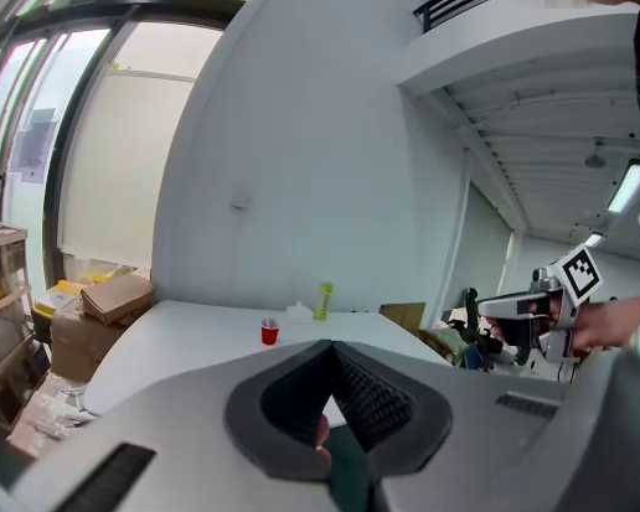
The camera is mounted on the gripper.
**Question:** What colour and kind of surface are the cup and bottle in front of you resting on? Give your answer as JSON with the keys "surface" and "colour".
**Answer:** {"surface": "table", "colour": "white"}

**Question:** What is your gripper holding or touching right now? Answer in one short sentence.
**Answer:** Your gripper is open and isn't holding any object.

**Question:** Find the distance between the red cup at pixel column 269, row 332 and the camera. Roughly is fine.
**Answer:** 60 cm

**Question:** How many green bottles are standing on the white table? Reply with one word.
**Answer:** One

